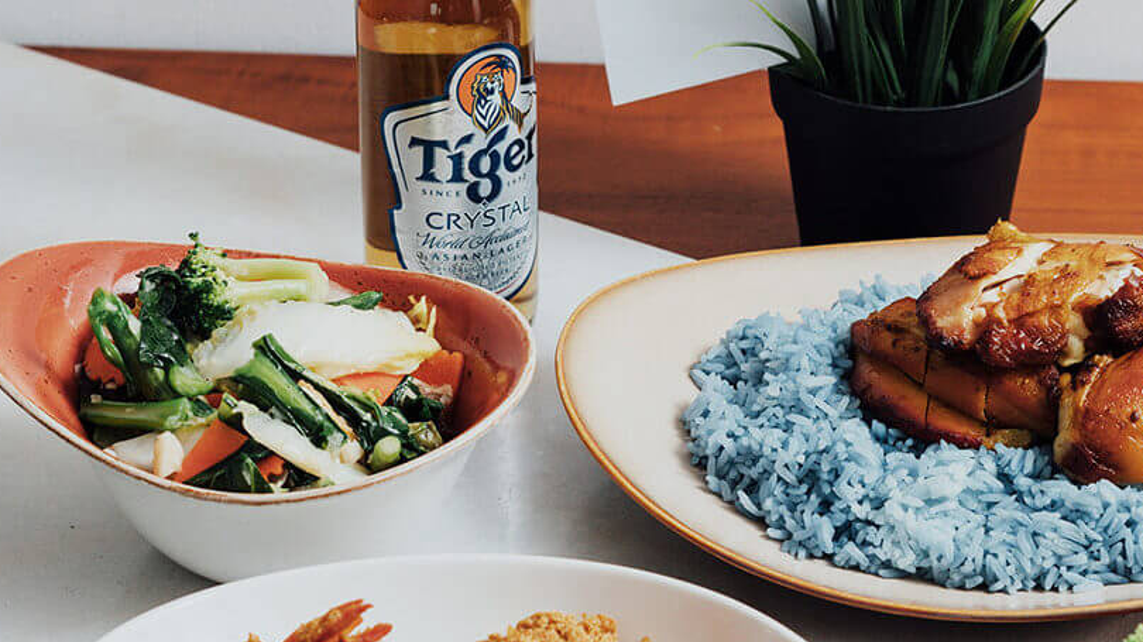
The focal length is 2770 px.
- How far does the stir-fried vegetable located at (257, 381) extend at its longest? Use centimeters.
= 12.3
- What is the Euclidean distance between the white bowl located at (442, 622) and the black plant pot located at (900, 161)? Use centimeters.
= 31.7
